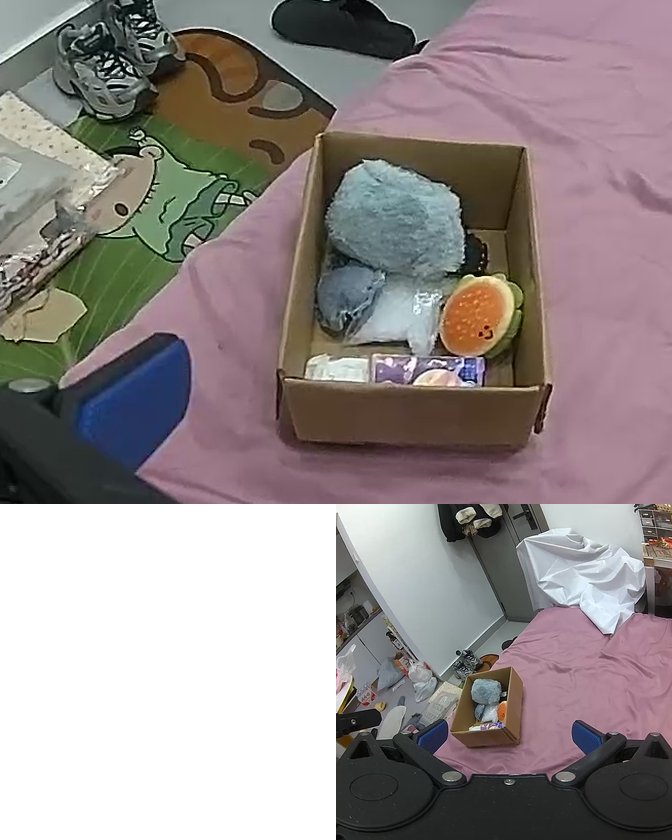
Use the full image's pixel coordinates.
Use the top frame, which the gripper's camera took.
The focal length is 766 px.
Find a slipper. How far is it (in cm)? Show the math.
Location: (348, 23)
Endpoints: (275, 9), (416, 34)
Size in pixels = sqrt((416 - 275)^2 + (34 - 9)^2) = 143 px
True size ≈ 28.9 cm
Distance from the camera = focal length * true size / size in pixels = 766 * 28.9 / 143 = 154.8 cm
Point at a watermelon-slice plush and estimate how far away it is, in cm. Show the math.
Location: (480, 316)
Endpoints: (481, 275), (481, 356)
Size in pixels = 356 - 275 = 81 px
True size ≈ 5.3 cm
Distance from the camera = focal length * true size / size in pixels = 766 * 5.3 / 81 = 50.1 cm
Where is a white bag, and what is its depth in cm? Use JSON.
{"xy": [402, 320], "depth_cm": 50.6}
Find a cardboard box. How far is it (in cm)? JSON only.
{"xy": [413, 423], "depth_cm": 43.3}
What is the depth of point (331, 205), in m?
0.523
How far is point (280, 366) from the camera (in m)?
0.407
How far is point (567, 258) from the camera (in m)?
0.586
